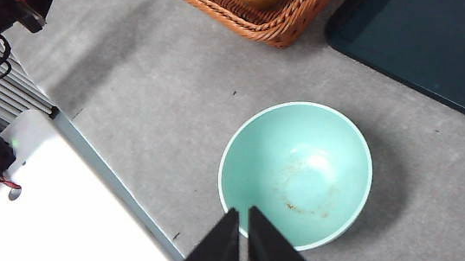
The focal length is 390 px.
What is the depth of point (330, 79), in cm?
38.6
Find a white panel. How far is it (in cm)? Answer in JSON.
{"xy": [54, 241], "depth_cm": 41.4}
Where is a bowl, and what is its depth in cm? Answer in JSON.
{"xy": [295, 173], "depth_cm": 35.3}
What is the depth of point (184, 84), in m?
0.450
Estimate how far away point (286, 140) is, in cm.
35.0
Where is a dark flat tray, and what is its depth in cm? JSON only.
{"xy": [429, 16], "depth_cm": 37.2}
